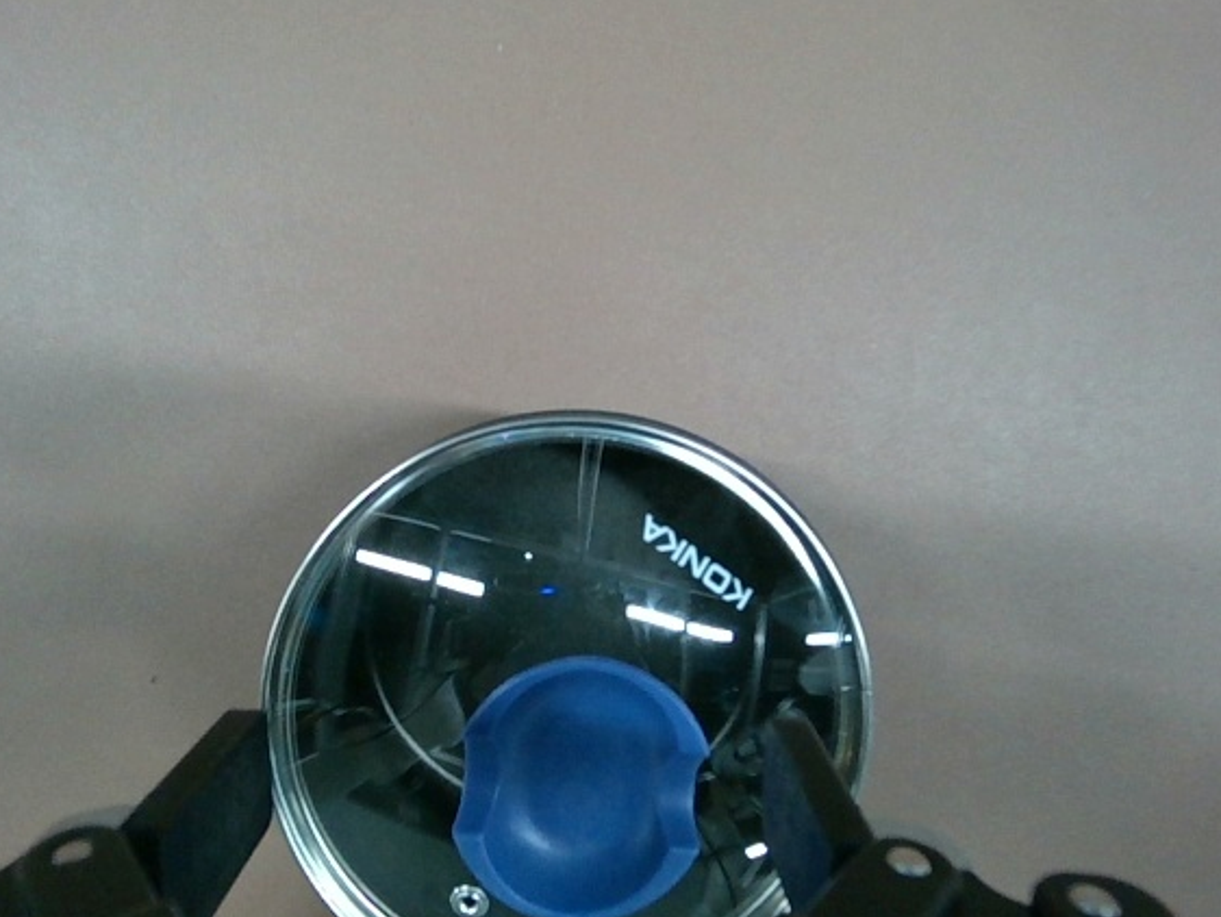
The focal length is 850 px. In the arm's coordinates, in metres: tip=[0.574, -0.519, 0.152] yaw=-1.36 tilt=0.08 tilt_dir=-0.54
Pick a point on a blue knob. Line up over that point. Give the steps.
Blue knob: pixel (583, 792)
Where the gripper would land: (520, 727)
Gap right in the image: about 0.014 m
Gap up in the image: about -0.015 m
Image right, in the arm's axes = (cos(yaw), sin(yaw)) = (cos(-1.36), sin(-1.36)) = (0.209, -0.978)
Image up, in the arm's axes = (-sin(yaw), cos(yaw)) = (0.978, 0.209)
Move = gap right * image right + gap up * image up = 0.014 * (0.209, -0.978) + (-0.015) * (0.978, 0.209) = (-0.012, -0.017) m
Target = tip + move = (0.574, -0.519) + (-0.012, -0.017) = (0.562, -0.536) m
Distance to move = sqrt((-0.012)^2 + (-0.017)^2) = 0.021 m
Lined up before moving (within 0.02 m)? 0.021 >= 0.02, so no
